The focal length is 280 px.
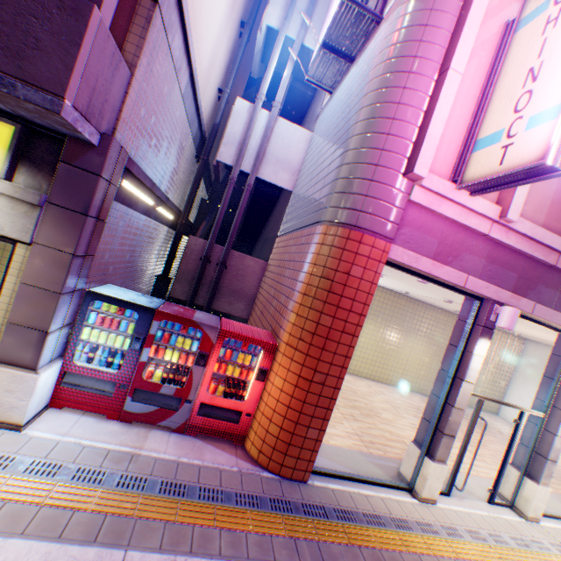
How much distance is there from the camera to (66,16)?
2.96 metres

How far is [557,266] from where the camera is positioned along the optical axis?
220 inches

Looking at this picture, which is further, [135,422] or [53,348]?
[135,422]

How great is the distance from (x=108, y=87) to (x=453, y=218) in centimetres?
571

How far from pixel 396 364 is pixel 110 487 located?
1296cm

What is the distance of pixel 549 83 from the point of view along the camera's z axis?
12.0 feet

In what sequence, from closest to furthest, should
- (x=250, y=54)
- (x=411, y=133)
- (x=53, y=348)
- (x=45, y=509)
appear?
(x=45, y=509)
(x=53, y=348)
(x=411, y=133)
(x=250, y=54)

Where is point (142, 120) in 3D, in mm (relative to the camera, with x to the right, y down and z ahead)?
(-2422, -2807, 4922)

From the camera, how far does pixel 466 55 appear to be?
454 cm

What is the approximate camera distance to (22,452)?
370 cm

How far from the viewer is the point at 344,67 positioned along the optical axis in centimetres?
742

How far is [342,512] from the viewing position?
458 cm

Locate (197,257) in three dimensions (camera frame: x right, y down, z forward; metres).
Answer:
(-2.68, -0.75, 9.08)

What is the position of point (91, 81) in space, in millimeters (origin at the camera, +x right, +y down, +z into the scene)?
(-2243, -2367, 3330)

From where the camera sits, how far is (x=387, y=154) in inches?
189

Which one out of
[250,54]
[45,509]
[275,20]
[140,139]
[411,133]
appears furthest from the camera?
[250,54]

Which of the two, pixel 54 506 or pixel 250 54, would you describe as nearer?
pixel 54 506

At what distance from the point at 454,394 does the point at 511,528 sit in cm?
302

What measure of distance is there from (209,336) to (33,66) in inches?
161

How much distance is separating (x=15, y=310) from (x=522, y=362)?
20389mm

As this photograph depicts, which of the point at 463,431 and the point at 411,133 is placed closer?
the point at 411,133

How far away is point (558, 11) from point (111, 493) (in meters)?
8.80

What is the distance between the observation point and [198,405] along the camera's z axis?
5.11 m
